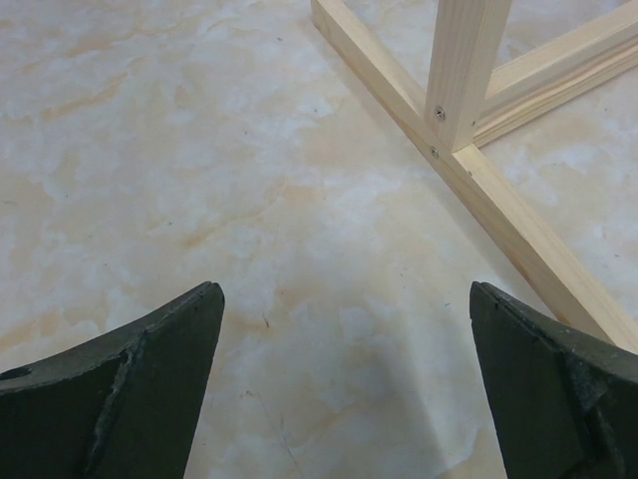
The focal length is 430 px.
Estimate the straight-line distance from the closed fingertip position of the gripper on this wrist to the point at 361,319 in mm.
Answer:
48

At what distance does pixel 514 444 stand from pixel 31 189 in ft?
0.88

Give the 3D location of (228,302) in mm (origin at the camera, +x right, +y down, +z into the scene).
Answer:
(-42, 30, 204)

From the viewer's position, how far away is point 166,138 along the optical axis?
255 millimetres

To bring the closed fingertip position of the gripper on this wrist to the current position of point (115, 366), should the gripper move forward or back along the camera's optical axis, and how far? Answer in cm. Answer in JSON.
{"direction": "back", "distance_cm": 6.4}

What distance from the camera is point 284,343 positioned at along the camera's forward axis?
0.629 ft

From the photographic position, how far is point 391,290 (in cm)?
19.7

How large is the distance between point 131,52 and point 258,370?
0.23 metres

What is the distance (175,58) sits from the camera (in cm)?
28.6

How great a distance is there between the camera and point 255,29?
0.953 feet

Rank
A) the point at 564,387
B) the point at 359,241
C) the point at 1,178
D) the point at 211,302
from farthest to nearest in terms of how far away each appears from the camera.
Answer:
1. the point at 1,178
2. the point at 359,241
3. the point at 211,302
4. the point at 564,387

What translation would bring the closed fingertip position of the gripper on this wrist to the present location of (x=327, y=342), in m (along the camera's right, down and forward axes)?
(-0.005, 0.026, 0.041)

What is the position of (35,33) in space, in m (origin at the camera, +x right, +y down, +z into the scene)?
(-0.201, -0.146, 0.315)

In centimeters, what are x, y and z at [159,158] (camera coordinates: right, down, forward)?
(-9.0, -4.6, 24.9)

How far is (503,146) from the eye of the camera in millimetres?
225

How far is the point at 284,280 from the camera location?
0.675 ft

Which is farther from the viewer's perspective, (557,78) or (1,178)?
(1,178)

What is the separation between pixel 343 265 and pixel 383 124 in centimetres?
8.9

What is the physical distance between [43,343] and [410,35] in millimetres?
267

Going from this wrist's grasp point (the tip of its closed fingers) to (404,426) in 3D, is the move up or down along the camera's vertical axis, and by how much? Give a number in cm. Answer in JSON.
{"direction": "down", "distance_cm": 5.6}

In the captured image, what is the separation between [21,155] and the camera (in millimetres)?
262

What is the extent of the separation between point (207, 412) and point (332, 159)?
138 mm

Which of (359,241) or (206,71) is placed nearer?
(359,241)

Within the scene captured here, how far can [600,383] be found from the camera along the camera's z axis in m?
0.07

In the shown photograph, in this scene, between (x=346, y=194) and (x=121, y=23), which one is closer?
(x=346, y=194)

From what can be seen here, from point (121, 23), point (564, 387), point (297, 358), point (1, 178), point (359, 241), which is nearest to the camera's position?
point (564, 387)

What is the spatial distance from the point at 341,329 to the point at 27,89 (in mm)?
261
